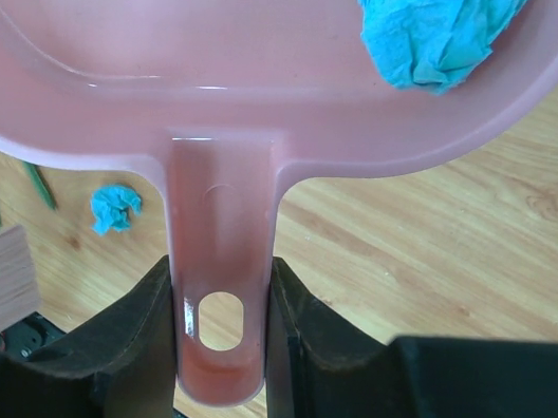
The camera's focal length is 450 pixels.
Question: Quick one: the surface at x=255, y=409 or the paper scraps seen at x=444, y=20, which is farther out from the camera?
A. the paper scraps seen at x=444, y=20
B. the surface at x=255, y=409
Answer: B

Question: How far is the surface at x=335, y=33 from me, looking through this camera?
A. 18cm
B. 11cm
Answer: B

Question: Distance of the pink dustpan seen at x=200, y=74 from the lens?
A. 17cm
B. 25cm
C. 8cm
D. 11cm
Answer: D

